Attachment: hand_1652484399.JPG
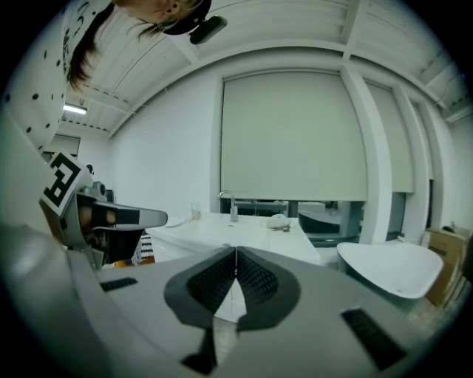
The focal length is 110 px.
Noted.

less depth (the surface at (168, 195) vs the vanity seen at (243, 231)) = vanity seen at (243, 231)
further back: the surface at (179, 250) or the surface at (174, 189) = surface at (174, 189)
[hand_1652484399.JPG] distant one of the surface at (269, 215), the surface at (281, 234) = surface at (269, 215)
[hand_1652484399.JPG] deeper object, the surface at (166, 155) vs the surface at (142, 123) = surface at (142, 123)
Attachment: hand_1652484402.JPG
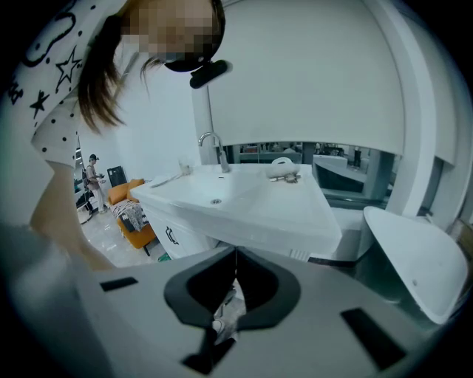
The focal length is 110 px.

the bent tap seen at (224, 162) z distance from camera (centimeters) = 64.4
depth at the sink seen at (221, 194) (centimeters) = 61.2
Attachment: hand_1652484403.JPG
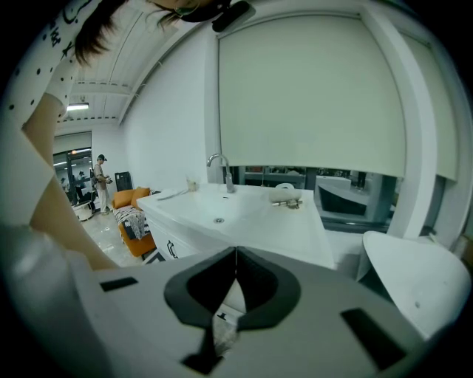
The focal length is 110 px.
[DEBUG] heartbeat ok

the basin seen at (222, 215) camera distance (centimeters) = 66.1
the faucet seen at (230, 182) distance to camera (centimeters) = 68.3
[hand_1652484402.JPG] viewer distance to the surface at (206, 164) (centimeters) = 91.6
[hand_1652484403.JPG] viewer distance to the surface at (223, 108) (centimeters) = 88.3
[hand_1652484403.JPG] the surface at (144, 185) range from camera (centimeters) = 164.5
